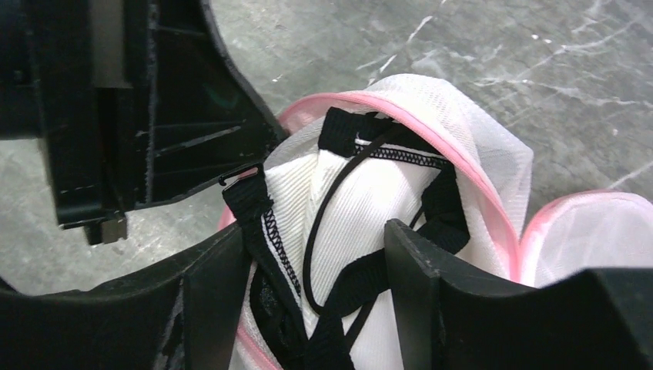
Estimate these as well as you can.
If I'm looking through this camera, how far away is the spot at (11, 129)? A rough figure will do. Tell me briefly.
Estimated at 0.08 m.
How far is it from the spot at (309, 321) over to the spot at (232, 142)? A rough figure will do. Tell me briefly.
Around 0.08 m, point to point.
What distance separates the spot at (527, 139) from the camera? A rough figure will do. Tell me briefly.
The spot at (527, 139) sits about 0.24 m away.
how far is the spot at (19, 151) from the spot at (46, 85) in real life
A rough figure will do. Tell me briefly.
Around 0.19 m.
